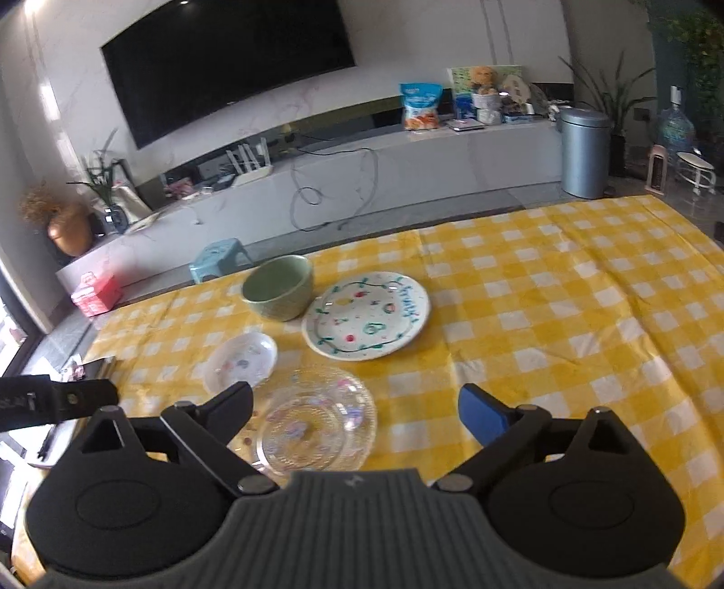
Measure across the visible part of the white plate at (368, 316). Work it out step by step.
Actual size ~ 14.2 cm
Edges: (302, 333), (428, 300)
Size in the image = sqrt((428 - 302)**2 + (333 - 300)**2) = 130 px
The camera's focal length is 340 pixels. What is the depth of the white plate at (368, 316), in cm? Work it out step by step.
Distance = focal length * actual size / size in the image = 340 * 14.2 / 130 = 37.1 cm
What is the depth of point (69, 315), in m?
1.675
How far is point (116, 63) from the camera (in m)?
1.008
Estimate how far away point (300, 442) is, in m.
0.275
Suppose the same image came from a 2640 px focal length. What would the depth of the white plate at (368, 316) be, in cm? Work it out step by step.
Distance = focal length * actual size / size in the image = 2640 * 14.2 / 130 = 288.4 cm
